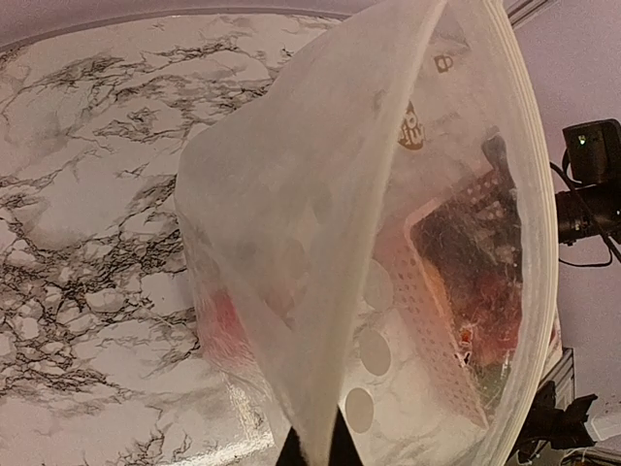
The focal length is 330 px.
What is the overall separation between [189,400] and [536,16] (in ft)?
2.819

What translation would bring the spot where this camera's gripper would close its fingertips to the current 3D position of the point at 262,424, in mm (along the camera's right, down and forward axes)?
(-57, 137, 205)

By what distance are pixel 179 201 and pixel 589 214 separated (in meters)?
0.433

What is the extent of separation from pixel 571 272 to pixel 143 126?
75.8 cm

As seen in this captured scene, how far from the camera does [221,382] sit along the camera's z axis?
0.291 meters

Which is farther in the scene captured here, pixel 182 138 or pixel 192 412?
pixel 182 138

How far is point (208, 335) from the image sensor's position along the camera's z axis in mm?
289

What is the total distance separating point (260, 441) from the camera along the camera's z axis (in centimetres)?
29.4

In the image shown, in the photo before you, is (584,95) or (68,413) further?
(584,95)

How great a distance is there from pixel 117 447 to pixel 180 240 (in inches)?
8.73

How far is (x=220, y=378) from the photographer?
0.292 metres

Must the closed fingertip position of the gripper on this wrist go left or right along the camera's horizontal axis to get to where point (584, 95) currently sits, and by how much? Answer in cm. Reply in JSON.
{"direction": "right", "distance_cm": 50.3}

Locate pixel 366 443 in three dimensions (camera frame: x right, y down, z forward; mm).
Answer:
(61, 251, 348)

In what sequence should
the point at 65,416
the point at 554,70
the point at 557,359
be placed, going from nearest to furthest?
the point at 65,416 < the point at 554,70 < the point at 557,359

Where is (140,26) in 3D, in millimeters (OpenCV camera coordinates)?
(-220, -265, 309)

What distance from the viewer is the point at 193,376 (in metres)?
0.282

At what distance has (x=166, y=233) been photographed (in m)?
0.295

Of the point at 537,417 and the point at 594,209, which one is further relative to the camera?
the point at 537,417

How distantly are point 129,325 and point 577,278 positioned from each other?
745 millimetres

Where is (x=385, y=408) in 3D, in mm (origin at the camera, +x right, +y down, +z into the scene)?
(87, 213, 371)

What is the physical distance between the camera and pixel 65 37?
0.879 ft

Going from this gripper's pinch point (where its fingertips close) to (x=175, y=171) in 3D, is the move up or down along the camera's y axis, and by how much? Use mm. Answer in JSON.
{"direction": "up", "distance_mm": 122}

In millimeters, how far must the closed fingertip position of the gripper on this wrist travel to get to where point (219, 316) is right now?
215

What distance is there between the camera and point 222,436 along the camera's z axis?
0.280 metres

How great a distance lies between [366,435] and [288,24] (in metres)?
0.553

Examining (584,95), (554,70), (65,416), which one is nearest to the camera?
(65,416)

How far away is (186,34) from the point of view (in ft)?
1.089
